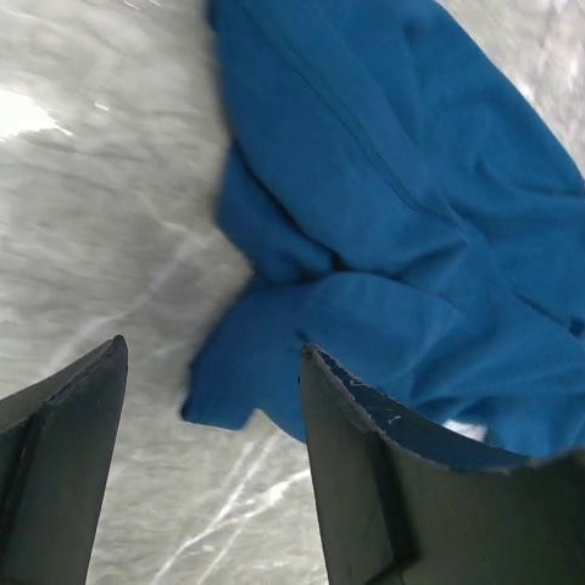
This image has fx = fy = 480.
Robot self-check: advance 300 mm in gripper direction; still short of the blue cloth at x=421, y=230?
no
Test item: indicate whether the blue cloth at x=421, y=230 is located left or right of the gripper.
right
